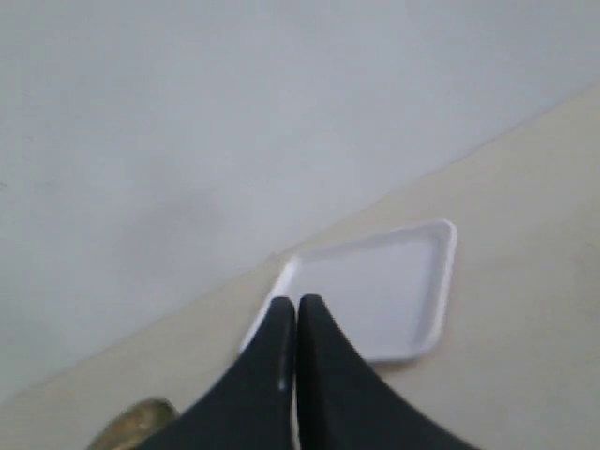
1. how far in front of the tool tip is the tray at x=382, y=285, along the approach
37.7 centimeters
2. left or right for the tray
Right
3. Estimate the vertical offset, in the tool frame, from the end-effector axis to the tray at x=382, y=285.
Down 20.7 centimeters
